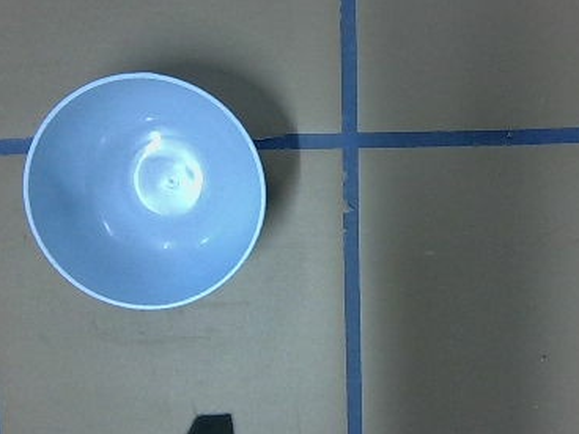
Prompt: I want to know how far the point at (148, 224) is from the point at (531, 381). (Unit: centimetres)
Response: About 27.3 centimetres.

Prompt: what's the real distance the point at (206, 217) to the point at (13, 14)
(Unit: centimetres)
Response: About 17.4 centimetres, straight-line.

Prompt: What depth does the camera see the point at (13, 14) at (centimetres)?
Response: Somewhere near 47.4 centimetres.

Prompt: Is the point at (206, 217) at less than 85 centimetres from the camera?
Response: Yes.

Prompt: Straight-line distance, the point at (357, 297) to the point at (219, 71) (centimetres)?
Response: Roughly 17.2 centimetres.

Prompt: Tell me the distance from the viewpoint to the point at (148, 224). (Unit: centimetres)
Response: Roughly 48.2 centimetres from the viewpoint.

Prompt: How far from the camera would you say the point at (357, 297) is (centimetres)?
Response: It's about 48.3 centimetres away.

